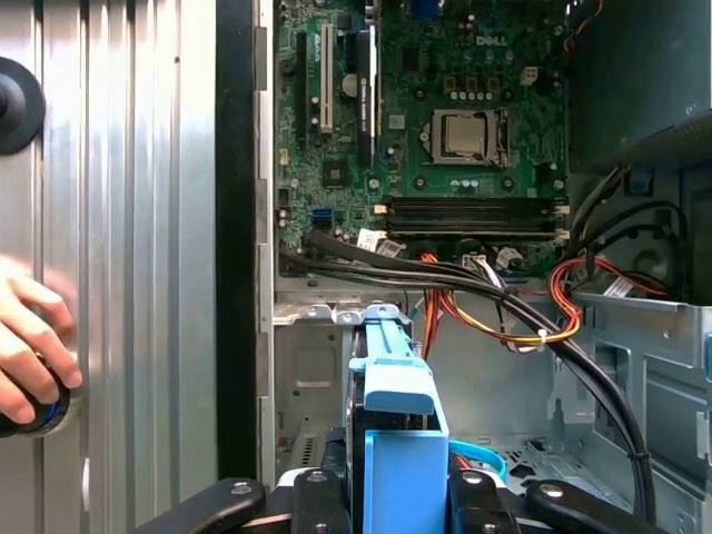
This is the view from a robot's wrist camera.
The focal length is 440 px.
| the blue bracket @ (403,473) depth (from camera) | 11 centimetres |
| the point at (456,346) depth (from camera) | 39 centimetres |
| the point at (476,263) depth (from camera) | 34 centimetres |
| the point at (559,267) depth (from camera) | 34 centimetres |
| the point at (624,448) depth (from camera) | 29 centimetres |
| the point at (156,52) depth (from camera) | 38 centimetres |
